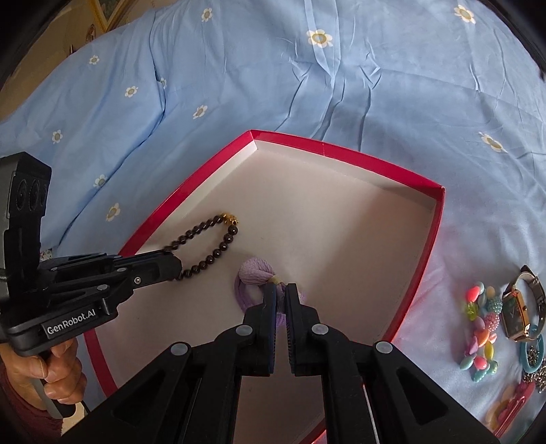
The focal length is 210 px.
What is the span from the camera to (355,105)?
0.256 metres

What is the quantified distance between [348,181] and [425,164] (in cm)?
8.6

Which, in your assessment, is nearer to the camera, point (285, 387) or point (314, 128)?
point (285, 387)

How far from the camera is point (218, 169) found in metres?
0.213

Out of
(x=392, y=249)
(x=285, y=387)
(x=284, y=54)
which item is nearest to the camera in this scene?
(x=285, y=387)

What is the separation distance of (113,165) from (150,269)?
21.73 inches

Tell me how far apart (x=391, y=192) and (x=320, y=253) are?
82 millimetres

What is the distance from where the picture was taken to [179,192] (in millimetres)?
191

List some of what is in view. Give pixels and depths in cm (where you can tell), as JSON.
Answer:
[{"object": "colourful bead bracelet", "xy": [481, 328]}, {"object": "teal ring", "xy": [531, 348]}, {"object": "box", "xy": [420, 273], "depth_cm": 9.3}, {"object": "square-faced watch", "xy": [517, 307]}, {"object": "hair tie", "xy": [254, 270]}, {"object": "pink clip", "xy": [512, 406]}]

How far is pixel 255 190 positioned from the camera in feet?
0.653

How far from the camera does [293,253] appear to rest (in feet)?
0.496

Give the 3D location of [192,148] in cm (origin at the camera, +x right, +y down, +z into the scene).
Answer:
(-14.9, -15.1, 32.8)

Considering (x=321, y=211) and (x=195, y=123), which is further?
(x=195, y=123)

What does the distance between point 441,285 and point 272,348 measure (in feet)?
0.390

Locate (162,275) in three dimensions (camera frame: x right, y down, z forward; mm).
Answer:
(-83, 29, 135)

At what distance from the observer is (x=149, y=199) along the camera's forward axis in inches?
11.12

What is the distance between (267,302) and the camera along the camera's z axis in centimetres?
10.0

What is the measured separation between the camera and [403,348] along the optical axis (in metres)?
0.094
